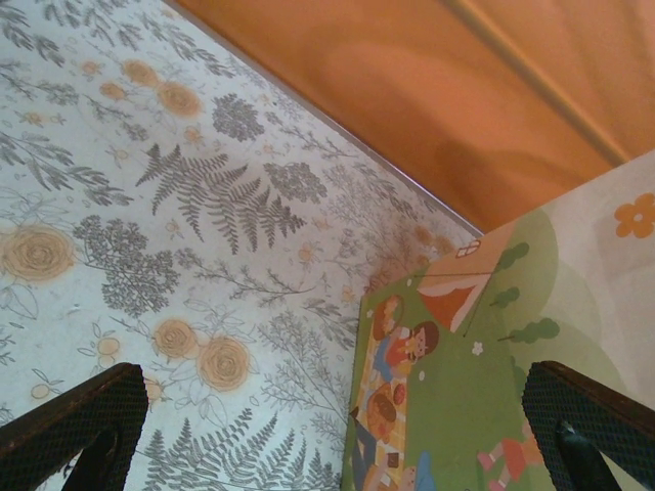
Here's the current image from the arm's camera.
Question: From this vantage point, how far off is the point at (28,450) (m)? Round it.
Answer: approx. 0.06 m

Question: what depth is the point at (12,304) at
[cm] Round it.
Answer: approx. 24 cm

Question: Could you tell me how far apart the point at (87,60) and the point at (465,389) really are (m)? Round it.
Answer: approx. 0.40 m

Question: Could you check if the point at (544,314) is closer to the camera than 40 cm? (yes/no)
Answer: yes

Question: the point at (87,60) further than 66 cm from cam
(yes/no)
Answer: no

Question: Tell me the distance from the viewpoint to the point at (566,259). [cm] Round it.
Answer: approx. 23 cm

